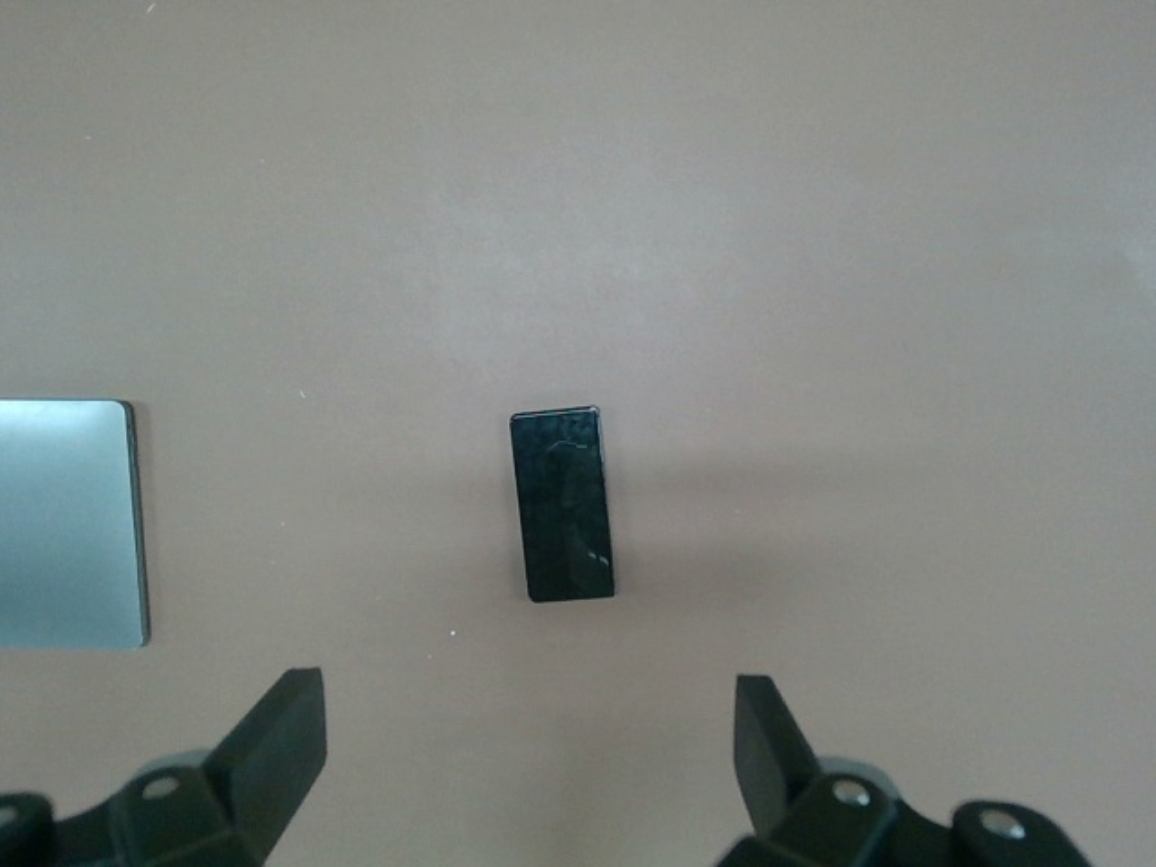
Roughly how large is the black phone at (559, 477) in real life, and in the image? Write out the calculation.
Actual span ≈ 15.5 cm
Edges: (553, 411), (571, 598)
Span in the image = √((571 − 553)² + (598 − 411)²) = 188 px
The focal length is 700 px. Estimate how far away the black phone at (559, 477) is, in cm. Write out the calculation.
Distance = focal length × actual span / span in the image = 700 × 15.5 / 188 = 57.7 cm
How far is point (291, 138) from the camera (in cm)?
54.4
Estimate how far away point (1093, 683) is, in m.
0.582
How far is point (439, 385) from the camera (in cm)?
56.5
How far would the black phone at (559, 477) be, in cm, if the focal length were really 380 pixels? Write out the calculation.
Distance = focal length × actual span / span in the image = 380 × 15.5 / 188 = 31.3 cm
